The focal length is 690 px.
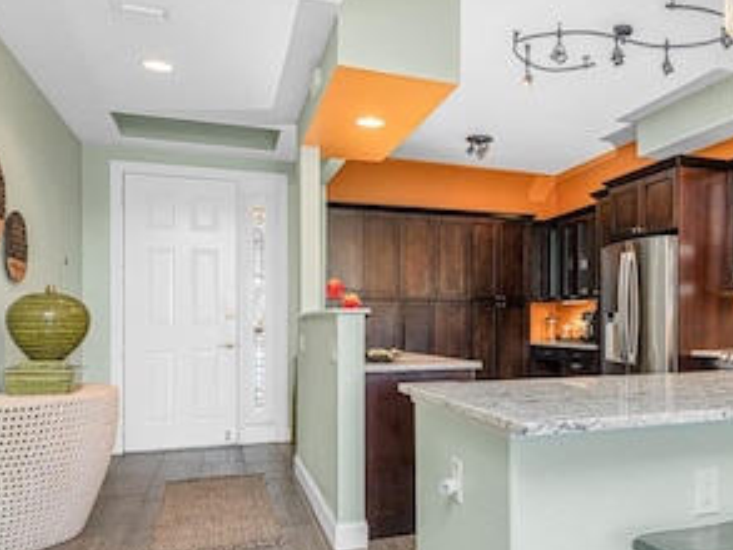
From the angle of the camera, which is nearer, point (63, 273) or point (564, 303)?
point (63, 273)

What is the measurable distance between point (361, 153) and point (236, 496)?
8.10ft

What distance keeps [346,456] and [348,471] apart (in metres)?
0.08

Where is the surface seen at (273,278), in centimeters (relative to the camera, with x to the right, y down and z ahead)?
(-75, 6, 639)

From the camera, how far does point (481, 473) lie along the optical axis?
6.00 ft

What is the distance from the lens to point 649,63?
4371 millimetres

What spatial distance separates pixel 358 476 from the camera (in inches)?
137

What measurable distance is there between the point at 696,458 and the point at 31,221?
4093 mm

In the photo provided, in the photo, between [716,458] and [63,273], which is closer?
[716,458]

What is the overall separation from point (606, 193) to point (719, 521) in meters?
4.41

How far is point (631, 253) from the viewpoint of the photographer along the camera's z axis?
5094mm

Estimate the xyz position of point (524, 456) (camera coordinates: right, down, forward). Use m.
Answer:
(0.39, 0.45, 1.63)

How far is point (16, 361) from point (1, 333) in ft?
1.08

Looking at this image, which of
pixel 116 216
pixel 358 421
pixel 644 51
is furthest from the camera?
pixel 116 216

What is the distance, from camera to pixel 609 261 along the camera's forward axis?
5.52 meters

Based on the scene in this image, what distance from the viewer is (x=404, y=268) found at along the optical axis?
22.9 ft

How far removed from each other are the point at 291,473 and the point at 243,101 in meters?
2.55

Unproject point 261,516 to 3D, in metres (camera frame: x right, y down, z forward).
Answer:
(-0.56, 1.37, 3.99)

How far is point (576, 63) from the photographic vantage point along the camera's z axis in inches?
175

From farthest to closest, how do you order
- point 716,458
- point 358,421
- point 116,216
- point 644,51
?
1. point 116,216
2. point 644,51
3. point 358,421
4. point 716,458

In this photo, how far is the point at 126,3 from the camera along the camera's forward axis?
347cm

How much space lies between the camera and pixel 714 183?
480 cm

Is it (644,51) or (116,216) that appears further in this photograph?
(116,216)
